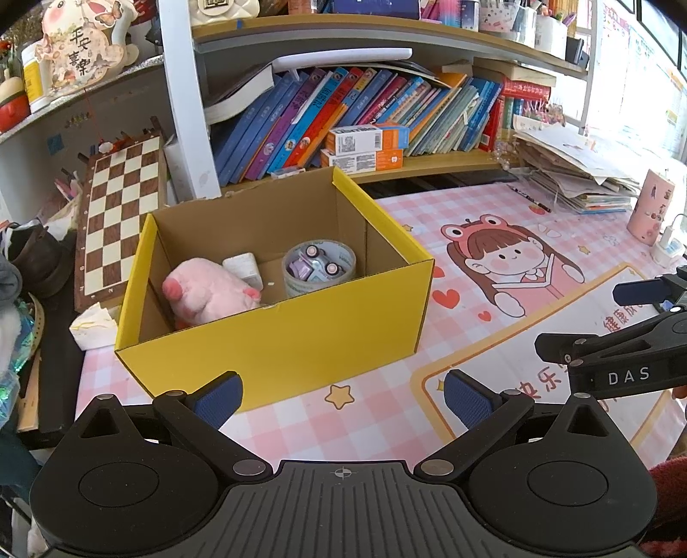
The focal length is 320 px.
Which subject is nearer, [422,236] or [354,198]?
[354,198]

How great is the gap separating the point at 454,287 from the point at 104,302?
17.47 inches

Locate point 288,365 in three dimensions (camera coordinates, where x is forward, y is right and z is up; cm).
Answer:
(24.4, -4.4, -5.4)

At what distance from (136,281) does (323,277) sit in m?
0.192

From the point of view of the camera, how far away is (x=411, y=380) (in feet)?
0.950

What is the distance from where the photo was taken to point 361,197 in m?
0.320

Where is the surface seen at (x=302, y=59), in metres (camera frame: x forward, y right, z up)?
(0.348, -0.058, 0.324)

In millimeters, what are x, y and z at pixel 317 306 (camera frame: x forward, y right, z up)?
(214, -18, -7)

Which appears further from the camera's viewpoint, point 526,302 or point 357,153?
point 357,153

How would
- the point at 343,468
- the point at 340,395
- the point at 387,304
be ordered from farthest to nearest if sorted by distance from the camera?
the point at 340,395 → the point at 387,304 → the point at 343,468

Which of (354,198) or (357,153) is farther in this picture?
(357,153)

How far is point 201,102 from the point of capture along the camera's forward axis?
0.348 meters

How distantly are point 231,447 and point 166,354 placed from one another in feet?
0.507

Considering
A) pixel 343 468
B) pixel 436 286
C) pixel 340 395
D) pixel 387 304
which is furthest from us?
pixel 436 286

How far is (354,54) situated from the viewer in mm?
363

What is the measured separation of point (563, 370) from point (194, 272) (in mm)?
401

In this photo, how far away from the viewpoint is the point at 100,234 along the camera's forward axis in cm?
34.8

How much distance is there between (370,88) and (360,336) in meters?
0.483

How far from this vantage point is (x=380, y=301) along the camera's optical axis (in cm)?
23.6

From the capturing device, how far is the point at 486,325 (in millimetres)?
336

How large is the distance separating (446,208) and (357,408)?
1.319 feet

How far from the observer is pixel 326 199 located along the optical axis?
396 mm

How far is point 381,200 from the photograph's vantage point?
552 mm
